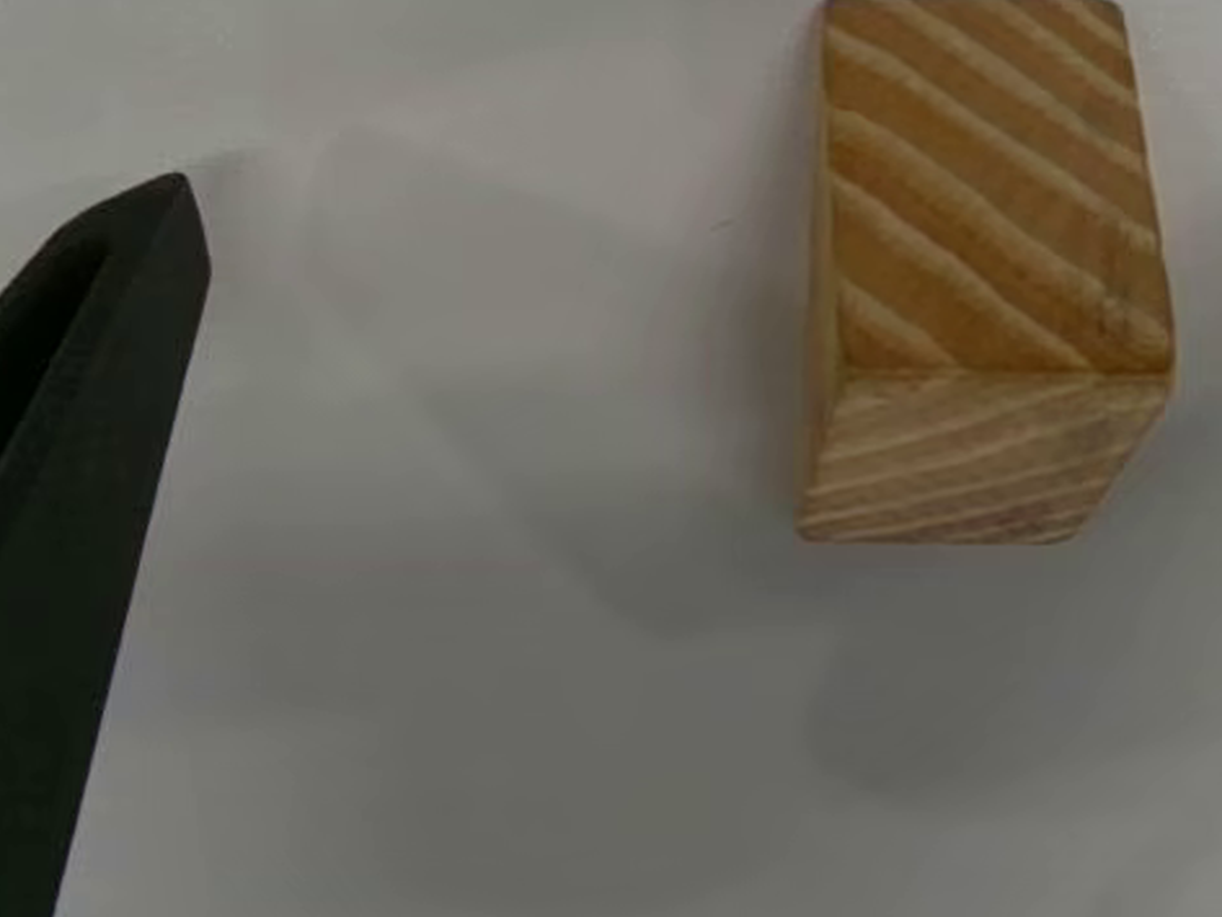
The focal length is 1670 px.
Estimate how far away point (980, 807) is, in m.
0.157
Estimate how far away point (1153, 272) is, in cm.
12.2
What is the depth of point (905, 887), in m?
0.159
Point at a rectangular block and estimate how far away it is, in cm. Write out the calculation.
Position in the image: (990, 272)
Edge pixels: (811, 261), (1165, 275)
Apparent size = sqrt((1165 - 811)**2 + (275 - 261)**2) = 354 px
Actual size ~ 2.6 cm
Distance = focal length * actual size / apparent size = 1670 * 2.6 / 354 = 12.3 cm
